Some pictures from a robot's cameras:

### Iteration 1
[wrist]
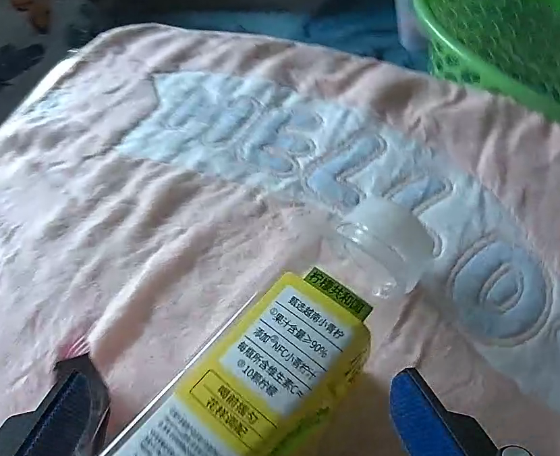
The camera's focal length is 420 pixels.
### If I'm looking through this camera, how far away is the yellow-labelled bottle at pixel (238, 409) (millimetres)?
~117 mm.

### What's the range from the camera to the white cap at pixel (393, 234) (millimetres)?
~154 mm.

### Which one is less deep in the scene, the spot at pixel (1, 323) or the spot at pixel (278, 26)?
The spot at pixel (1, 323).

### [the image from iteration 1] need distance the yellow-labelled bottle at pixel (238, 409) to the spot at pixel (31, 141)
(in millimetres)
~299 mm.


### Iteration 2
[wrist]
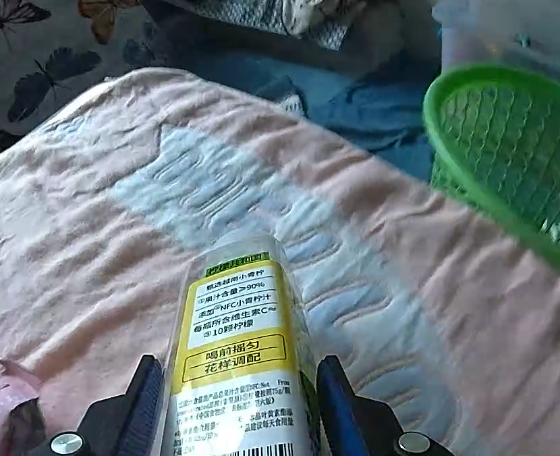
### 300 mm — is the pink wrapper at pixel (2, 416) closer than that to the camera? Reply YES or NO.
YES.


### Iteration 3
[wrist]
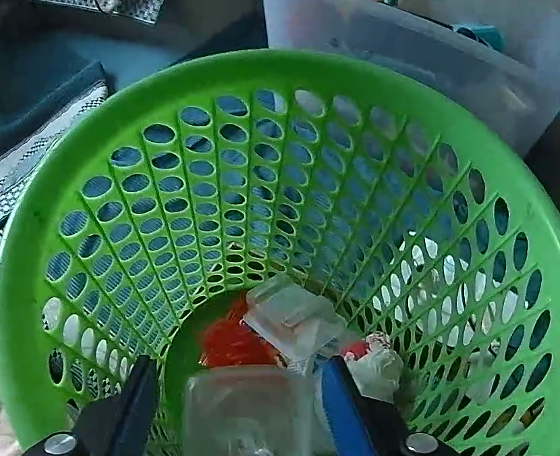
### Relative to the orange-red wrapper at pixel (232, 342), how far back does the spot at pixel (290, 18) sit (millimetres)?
~132 mm.

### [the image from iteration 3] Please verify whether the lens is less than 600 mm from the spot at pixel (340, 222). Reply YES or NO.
YES.

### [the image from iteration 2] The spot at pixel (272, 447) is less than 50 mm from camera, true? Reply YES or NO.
NO.

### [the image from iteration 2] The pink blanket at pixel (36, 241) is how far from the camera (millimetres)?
~272 mm.

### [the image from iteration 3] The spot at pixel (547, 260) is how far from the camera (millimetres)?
~187 mm.

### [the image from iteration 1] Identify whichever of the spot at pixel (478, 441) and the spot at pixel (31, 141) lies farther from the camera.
The spot at pixel (31, 141).

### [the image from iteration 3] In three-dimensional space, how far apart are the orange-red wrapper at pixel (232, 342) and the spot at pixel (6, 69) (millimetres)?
~876 mm.

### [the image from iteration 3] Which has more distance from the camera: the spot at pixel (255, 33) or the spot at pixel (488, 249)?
The spot at pixel (255, 33).

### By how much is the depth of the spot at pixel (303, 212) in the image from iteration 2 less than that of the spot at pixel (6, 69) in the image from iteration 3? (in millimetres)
509 mm.

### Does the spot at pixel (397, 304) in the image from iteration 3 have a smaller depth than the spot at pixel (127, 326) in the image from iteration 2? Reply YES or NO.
NO.

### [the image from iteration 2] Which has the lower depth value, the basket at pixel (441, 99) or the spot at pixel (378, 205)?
The spot at pixel (378, 205).

